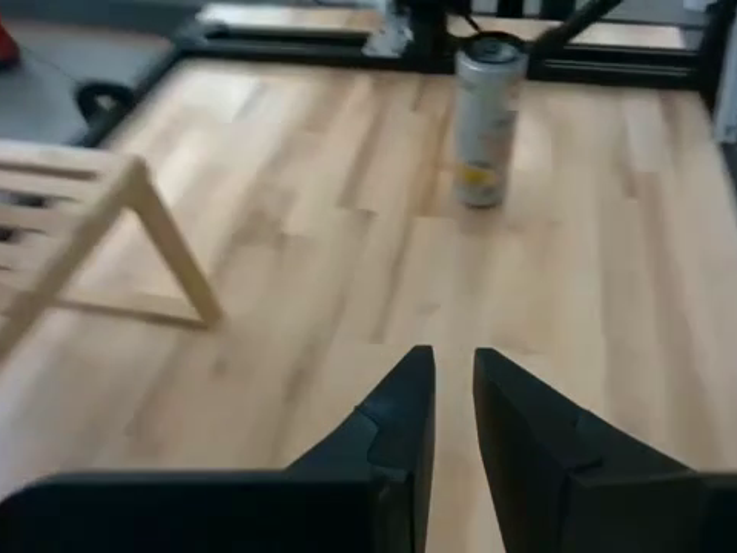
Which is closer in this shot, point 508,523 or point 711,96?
point 508,523

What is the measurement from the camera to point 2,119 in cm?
225.8

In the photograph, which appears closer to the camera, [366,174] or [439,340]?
[439,340]

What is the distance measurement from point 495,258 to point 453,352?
11.0cm

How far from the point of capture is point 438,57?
0.670 meters

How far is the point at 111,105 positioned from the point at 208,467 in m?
0.513

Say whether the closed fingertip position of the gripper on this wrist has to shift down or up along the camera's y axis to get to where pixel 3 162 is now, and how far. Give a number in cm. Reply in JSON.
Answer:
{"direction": "up", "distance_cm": 9.2}

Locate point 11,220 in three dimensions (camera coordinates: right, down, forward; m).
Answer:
(-0.198, -0.031, 0.291)

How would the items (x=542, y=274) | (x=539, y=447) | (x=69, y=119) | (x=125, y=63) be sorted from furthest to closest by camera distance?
(x=125, y=63) > (x=69, y=119) > (x=542, y=274) > (x=539, y=447)

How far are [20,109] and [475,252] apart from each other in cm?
253.9

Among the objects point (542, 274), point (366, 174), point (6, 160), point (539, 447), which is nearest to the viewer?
point (539, 447)

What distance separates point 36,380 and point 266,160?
0.311 m

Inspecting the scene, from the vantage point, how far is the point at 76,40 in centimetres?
267.5

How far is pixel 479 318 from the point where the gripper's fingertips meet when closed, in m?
0.318

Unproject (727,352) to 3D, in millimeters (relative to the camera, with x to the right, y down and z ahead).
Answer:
(286, 61, 371)

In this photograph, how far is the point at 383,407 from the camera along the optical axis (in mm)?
74

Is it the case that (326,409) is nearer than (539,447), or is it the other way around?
(539,447)

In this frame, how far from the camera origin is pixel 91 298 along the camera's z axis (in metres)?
0.464

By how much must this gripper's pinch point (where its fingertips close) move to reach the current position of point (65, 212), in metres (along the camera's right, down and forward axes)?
(-0.189, -0.056, 0.184)

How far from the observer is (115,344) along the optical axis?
0.436 meters

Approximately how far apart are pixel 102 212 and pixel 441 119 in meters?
0.423

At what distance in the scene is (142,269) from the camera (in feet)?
1.610

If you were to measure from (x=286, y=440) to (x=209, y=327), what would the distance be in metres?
0.128

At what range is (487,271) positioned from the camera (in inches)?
17.68

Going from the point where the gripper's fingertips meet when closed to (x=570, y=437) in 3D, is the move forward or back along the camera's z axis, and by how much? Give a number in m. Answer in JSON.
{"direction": "back", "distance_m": 0.044}

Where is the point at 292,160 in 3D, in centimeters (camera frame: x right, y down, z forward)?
(-8.6, -13.3, 57.9)

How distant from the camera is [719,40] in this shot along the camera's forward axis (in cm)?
55.3
